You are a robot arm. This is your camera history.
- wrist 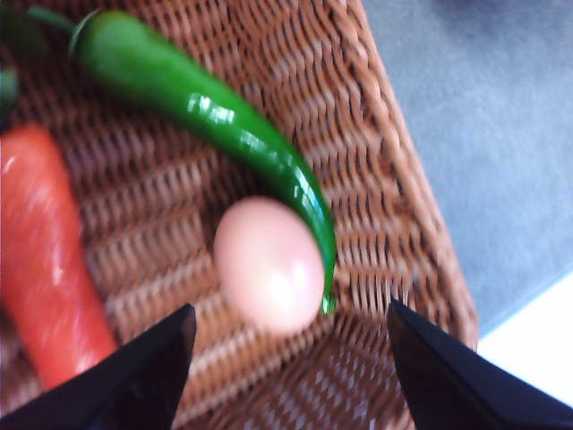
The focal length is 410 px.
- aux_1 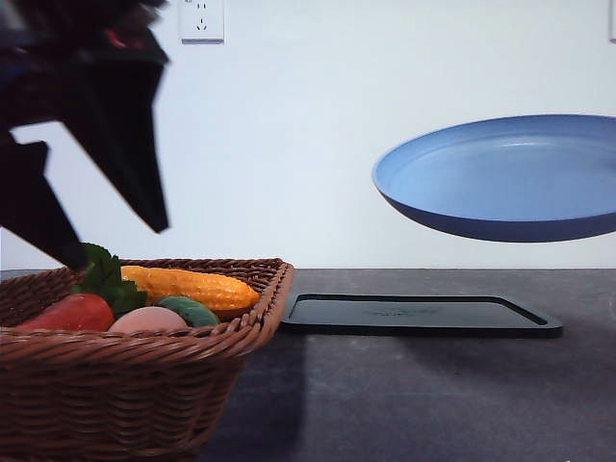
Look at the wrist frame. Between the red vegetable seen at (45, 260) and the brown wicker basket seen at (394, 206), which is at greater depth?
the brown wicker basket
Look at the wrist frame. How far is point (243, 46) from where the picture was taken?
approximately 0.200 m
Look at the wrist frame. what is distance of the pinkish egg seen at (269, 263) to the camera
approximately 0.165 m
